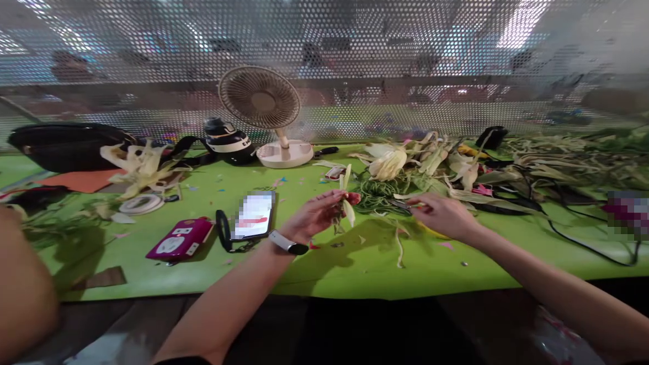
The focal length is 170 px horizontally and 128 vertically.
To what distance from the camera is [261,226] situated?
420 mm

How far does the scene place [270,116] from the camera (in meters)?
0.530

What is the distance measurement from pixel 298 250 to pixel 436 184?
386 millimetres

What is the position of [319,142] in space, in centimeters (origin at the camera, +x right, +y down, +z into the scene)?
(-1.8, -22.1, 73.5)

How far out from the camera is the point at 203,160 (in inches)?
26.76

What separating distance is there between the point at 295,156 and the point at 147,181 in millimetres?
422

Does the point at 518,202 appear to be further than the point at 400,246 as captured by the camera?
Yes

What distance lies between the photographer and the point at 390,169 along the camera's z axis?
0.444 metres

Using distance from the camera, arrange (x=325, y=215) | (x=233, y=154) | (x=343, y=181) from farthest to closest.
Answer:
(x=233, y=154)
(x=325, y=215)
(x=343, y=181)

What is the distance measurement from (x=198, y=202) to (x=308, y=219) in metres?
0.384

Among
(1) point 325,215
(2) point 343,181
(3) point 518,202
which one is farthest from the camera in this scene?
(3) point 518,202

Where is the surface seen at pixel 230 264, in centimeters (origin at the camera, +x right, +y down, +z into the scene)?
(-17.3, 20.5, 36.0)

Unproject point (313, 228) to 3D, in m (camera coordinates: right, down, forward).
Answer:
(-0.016, 0.106, 0.302)

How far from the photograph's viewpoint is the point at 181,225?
427 mm

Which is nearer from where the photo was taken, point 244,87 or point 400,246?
point 400,246

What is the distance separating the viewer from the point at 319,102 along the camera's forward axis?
52.34 inches

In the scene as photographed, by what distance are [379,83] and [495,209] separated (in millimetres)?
555

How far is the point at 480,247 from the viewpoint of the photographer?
0.212 m

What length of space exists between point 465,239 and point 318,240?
266mm

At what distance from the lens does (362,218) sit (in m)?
0.398

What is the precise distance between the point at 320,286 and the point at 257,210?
0.267m

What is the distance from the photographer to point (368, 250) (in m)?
0.330

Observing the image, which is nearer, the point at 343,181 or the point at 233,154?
the point at 343,181
